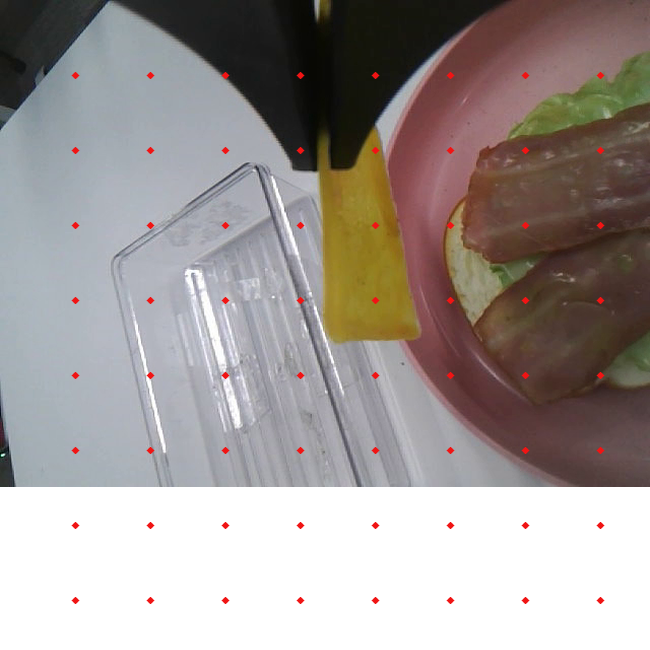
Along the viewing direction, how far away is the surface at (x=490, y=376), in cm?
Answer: 22.0
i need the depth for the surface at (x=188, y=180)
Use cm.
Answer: 35.9
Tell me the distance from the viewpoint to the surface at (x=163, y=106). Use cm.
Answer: 37.8
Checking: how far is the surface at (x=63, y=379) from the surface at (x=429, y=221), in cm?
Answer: 35.9
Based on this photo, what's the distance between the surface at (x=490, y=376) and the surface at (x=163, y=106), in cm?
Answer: 30.2
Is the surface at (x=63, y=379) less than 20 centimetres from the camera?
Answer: nope
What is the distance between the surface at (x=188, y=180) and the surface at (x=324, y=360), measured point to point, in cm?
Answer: 19.2
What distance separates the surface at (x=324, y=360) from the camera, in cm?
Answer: 23.2
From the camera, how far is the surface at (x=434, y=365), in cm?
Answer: 22.3
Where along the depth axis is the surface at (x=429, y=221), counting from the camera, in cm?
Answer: 24.2
